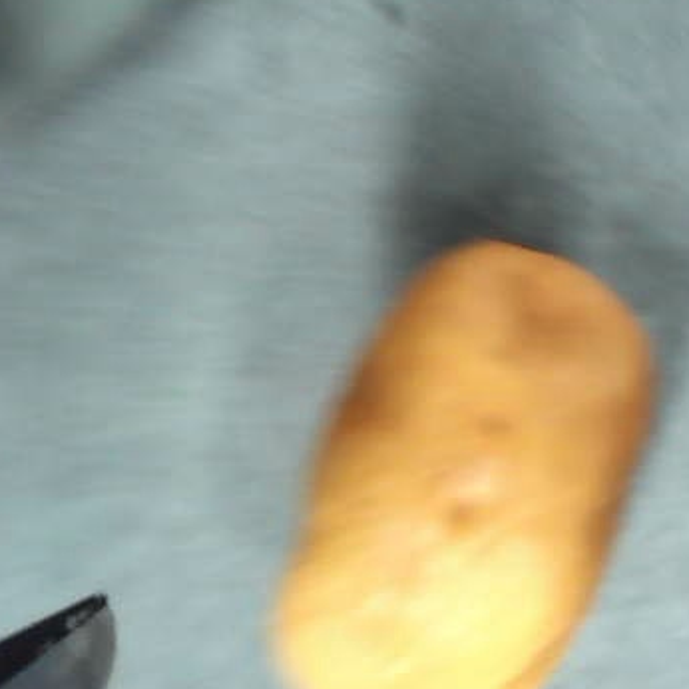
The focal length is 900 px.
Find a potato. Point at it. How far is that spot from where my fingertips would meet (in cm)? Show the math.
Where the fingertips would meet: at (441, 620), depth ≈ 13.4 cm
Potato: at (470, 494), depth ≈ 14.8 cm
Ahead = object depth - fingertip depth = 14.8 - 13.4 = 1.4 cm
Right of the fingertips ≈ 0.5 cm
Down from the fingertips ≈ -1.8 cm
Straight-line distance = √(ahead² + right² + down²) = √(1.4² + 0.5² + (-1.8)²) = 2.3 cm
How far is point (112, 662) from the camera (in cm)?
12.5
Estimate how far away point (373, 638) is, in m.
0.153
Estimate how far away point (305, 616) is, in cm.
15.7
